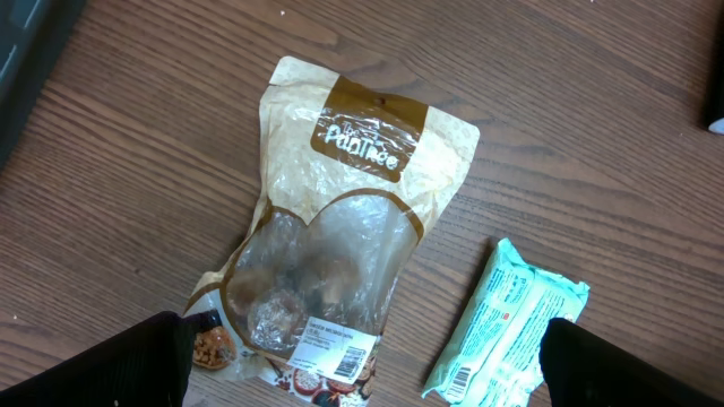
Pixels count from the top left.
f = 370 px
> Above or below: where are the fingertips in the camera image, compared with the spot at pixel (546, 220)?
Below.
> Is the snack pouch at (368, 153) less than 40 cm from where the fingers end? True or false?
True.
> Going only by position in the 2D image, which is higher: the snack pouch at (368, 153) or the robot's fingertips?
The snack pouch at (368, 153).
